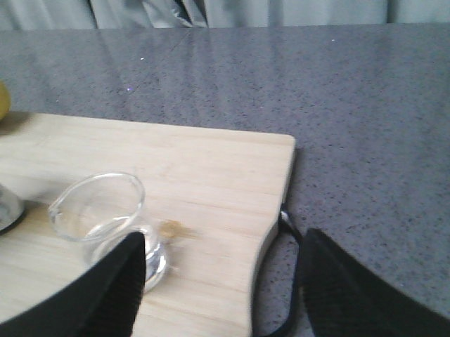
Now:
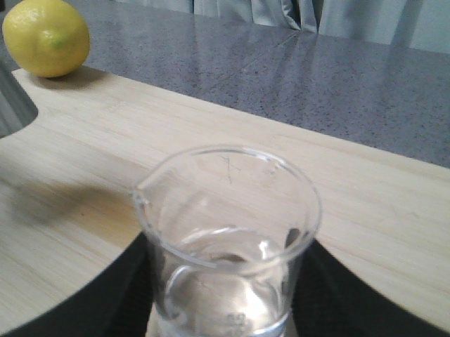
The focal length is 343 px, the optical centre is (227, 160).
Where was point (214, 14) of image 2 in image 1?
[117, 25]
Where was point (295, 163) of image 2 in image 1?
[180, 154]
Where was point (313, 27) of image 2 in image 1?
[203, 23]
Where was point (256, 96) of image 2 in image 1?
[158, 102]
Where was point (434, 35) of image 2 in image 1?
[298, 11]
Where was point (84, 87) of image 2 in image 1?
[15, 130]
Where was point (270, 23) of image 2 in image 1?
[167, 25]
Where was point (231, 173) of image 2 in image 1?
[112, 181]
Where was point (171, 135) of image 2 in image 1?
[91, 154]
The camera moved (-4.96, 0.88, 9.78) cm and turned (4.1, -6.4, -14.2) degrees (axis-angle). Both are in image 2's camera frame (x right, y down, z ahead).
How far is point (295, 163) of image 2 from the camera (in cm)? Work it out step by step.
In image 1: (180, 154)
Lens distortion: small
With the camera's turn undone = (180, 154) rotated by (-4.1, 6.4, 14.2) degrees = (218, 172)
Parallax in x = 218 - 295 = -77 px
Pixels from centre = 218 - 227 = -9 px
Depth = (focal length · move right - pixels from centre · move ahead) / parallax = (343 · (-4.96) - (-9) · 9.78) / (-77) = (-1701.28 - (-88.02)) / (-77) = -1613.26 / (-77) = 21.0 cm
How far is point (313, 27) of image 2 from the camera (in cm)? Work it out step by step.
In image 1: (203, 23)
Lens distortion: small
With the camera's turn undone = (203, 23) rotated by (-4.1, 6.4, 14.2) degrees = (272, 53)
Parallax in x = 272 - 313 = -41 px
Pixels from centre = 272 - 227 = 45 px
Depth = (focal length · move right - pixels from centre · move ahead) / parallax = (343 · (-4.96) - 45 · 9.78) / (-41) = (-1701.28 - 440.1) / (-41) = -2141.38 / (-41) = 52.2 cm
